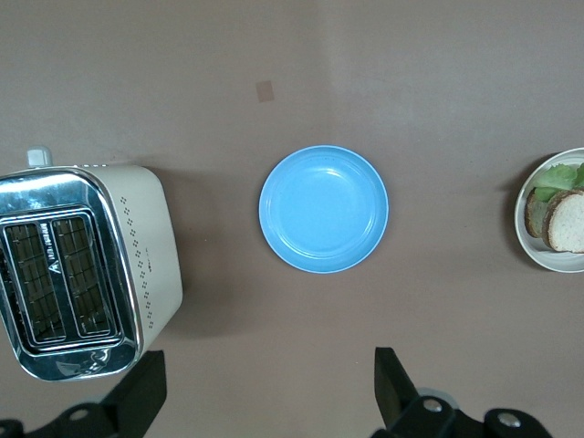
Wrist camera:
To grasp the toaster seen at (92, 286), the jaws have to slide left.
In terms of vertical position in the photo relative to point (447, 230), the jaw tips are further down.
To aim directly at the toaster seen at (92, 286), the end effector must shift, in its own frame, down.
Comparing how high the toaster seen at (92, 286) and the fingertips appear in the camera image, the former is higher.
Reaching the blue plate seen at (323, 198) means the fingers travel 0.054 metres right, 0.066 metres up and 0.395 metres forward.
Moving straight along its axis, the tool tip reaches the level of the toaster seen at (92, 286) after 0.250 metres.
